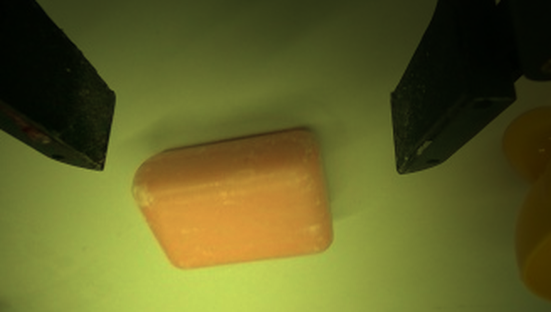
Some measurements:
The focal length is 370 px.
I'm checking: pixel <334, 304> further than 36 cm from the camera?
Nope
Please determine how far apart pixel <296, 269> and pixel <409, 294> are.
7.2 cm
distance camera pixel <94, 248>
20.5 cm
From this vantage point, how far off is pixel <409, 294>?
21.3 cm
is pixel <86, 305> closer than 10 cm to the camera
Nope
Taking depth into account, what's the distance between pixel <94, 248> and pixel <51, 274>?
4.1 cm
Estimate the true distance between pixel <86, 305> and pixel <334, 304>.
16.0 cm
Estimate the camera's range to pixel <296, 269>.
20.6 cm
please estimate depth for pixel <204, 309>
23.1 cm
